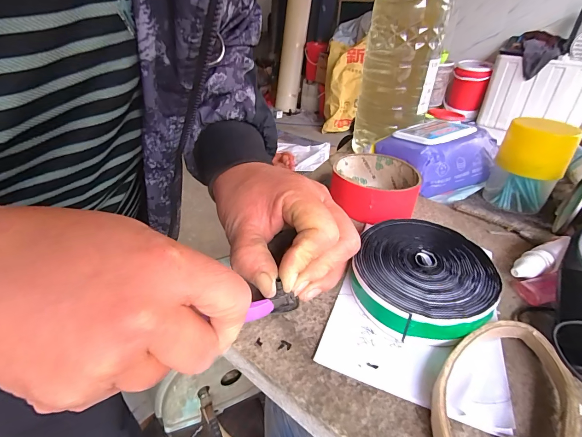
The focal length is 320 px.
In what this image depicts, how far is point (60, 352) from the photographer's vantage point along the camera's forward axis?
131mm

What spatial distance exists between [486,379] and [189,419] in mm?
934

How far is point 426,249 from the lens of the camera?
0.236 m

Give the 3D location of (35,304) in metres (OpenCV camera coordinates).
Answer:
(-0.102, 0.034, 0.129)

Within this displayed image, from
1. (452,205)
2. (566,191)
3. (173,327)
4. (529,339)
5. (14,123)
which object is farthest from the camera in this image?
(566,191)

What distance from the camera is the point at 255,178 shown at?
0.797 feet

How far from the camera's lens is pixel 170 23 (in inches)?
8.43

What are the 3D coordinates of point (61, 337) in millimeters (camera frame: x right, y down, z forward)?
(-93, 48, 131)

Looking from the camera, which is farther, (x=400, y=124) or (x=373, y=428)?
(x=400, y=124)

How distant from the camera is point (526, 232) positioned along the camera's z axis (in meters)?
0.289

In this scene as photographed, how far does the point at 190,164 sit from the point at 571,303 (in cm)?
32.6

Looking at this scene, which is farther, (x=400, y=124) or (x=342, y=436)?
(x=400, y=124)

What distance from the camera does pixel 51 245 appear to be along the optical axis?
0.139 metres

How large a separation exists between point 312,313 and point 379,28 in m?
0.347

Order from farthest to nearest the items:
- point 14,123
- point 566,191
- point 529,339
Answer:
point 566,191, point 529,339, point 14,123

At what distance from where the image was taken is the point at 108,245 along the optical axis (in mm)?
146

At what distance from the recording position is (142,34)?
7.94 inches

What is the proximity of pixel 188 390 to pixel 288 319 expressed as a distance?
0.791 m

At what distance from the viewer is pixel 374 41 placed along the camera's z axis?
0.395 meters

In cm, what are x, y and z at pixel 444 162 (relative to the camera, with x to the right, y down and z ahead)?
(16.3, -5.9, 34.5)

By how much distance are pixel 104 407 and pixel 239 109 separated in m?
0.576

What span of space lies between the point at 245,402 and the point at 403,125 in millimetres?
1035

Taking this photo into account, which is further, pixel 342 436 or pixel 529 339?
pixel 529 339
